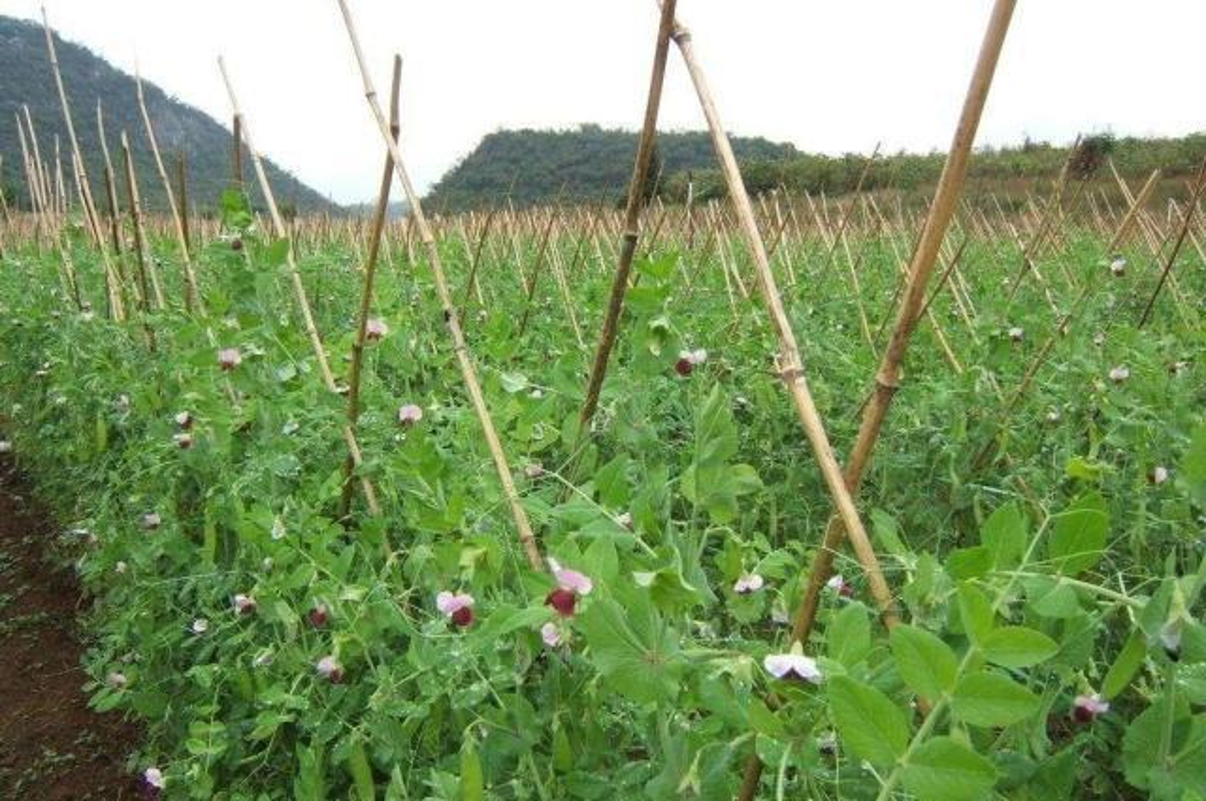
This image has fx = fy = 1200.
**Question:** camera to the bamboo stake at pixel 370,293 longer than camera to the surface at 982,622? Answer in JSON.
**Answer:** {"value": true}

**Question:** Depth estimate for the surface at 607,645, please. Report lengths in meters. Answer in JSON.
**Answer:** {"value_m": 2.12}

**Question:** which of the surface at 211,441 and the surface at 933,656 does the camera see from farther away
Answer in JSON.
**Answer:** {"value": "surface at 211,441"}

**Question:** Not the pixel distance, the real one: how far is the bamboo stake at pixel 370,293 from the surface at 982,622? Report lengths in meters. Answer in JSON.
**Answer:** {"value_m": 2.30}

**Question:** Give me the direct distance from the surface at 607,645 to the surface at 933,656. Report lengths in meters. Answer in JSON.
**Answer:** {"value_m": 0.56}

